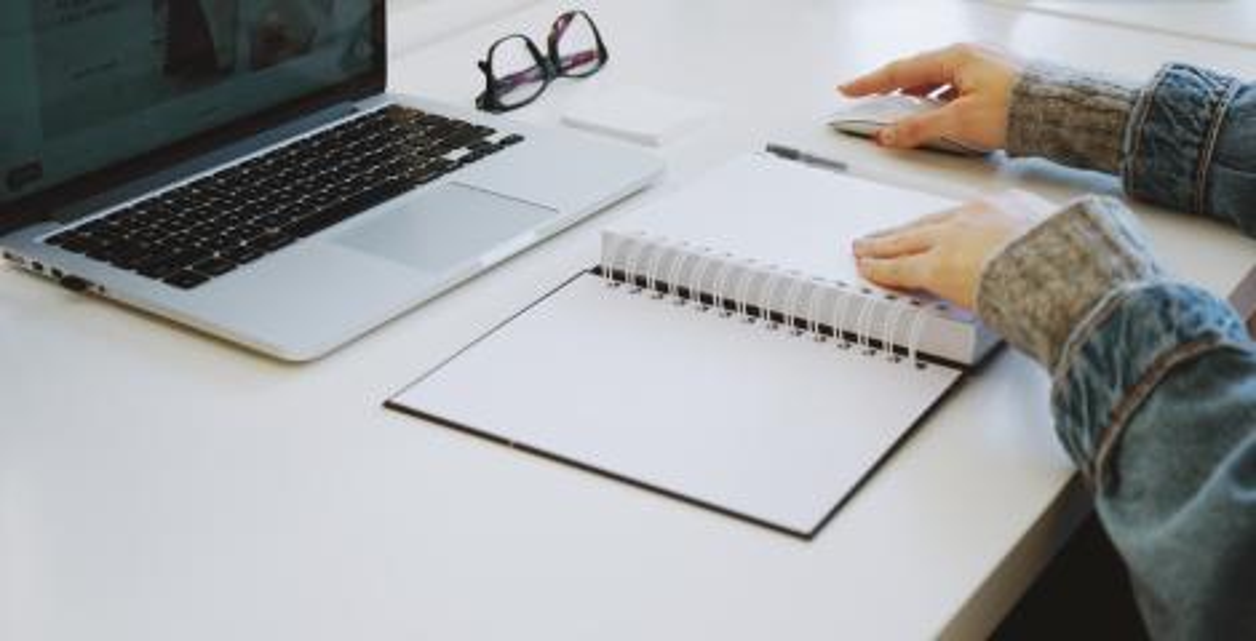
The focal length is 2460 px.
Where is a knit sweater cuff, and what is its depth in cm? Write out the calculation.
Pixel: (1062, 276)
Edge pixels: (995, 329), (1131, 220)
Apparent size = √((1131 − 995)² + (329 − 220)²) = 174 px
Physical size ≈ 8.0 cm
Depth = focal length × physical size / apparent size = 2460 × 8.0 / 174 = 113.1 cm
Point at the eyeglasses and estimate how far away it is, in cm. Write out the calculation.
Pixel: (538, 68)
Edge pixels: (477, 100), (599, 33)
Apparent size = √((599 − 477)² + (100 − 33)²) = 139 px
Physical size ≈ 9.0 cm
Depth = focal length × physical size / apparent size = 2460 × 9.0 / 139 = 159.3 cm
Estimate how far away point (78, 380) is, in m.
1.174
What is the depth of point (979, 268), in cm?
116.9
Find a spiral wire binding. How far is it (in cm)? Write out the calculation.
Pixel: (768, 292)
Edge pixels: (607, 252), (923, 332)
Apparent size = √((923 − 607)² + (332 − 252)²) = 326 px
Physical size ≈ 16.0 cm
Depth = focal length × physical size / apparent size = 2460 × 16.0 / 326 = 120.7 cm
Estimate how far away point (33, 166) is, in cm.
123.9
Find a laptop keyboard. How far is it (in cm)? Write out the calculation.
Pixel: (281, 196)
Edge pixels: (52, 244), (522, 137)
Apparent size = √((522 − 52)² + (244 − 137)²) = 482 px
Physical size ≈ 25.8 cm
Depth = focal length × physical size / apparent size = 2460 × 25.8 / 482 = 131.7 cm
